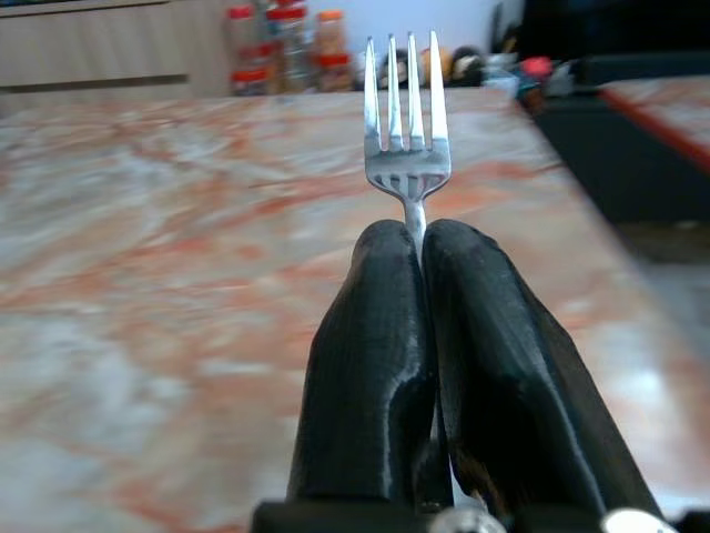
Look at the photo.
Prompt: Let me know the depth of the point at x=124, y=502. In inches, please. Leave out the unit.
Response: 6.9

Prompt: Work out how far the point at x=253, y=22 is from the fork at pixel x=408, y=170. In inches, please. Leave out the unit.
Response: 53.6

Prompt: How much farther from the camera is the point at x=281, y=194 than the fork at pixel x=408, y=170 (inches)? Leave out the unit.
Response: 11.9

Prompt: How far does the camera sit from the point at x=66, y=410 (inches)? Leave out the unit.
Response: 8.6

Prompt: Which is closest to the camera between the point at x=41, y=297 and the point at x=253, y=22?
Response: point at x=41, y=297

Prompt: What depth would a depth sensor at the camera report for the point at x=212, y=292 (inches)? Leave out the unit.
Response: 11.6

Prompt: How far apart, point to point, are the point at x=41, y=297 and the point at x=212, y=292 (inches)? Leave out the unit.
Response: 4.7

